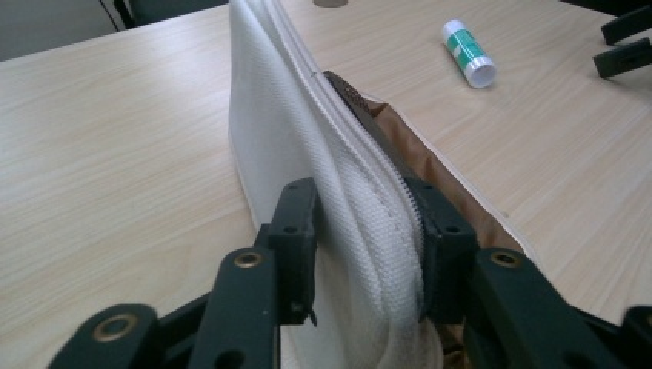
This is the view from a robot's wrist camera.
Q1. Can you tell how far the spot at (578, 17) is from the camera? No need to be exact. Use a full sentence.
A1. The estimated depth of the spot at (578, 17) from the camera is 43 centimetres.

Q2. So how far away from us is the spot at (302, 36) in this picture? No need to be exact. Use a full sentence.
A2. In this image, the depth of the spot at (302, 36) is roughly 40 centimetres.

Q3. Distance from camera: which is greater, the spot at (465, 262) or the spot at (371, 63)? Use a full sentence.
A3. Between the spot at (371, 63) and the spot at (465, 262), the one that lies farther from the camera is the spot at (371, 63).

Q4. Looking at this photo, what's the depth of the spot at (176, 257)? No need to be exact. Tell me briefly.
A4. The depth of the spot at (176, 257) is 20 centimetres.

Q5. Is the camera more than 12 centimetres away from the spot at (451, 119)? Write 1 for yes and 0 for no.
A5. 1

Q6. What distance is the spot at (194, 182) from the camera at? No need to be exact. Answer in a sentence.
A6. The camera's distance to the spot at (194, 182) comes out to 24 centimetres.

